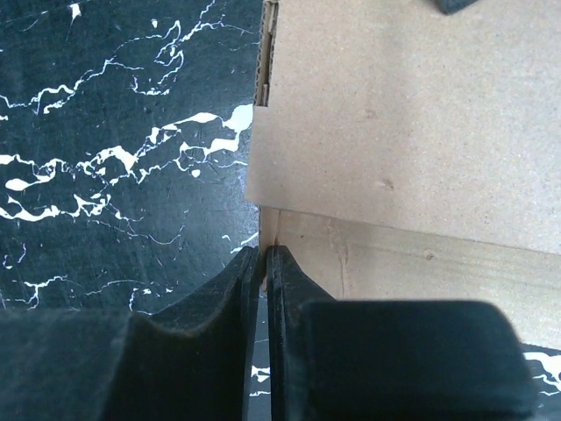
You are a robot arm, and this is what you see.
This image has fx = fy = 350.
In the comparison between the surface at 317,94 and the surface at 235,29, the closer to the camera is the surface at 317,94.
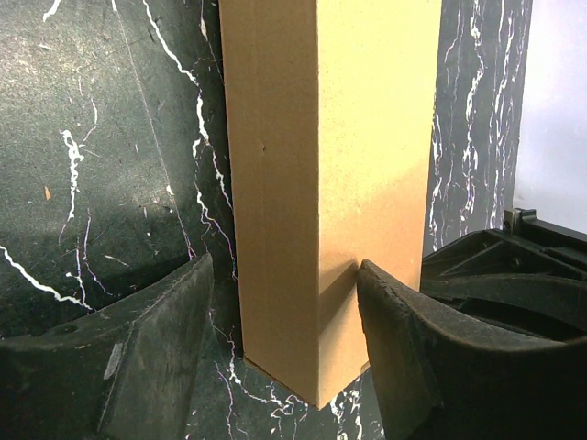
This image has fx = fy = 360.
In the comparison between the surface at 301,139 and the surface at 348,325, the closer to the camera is the surface at 301,139.
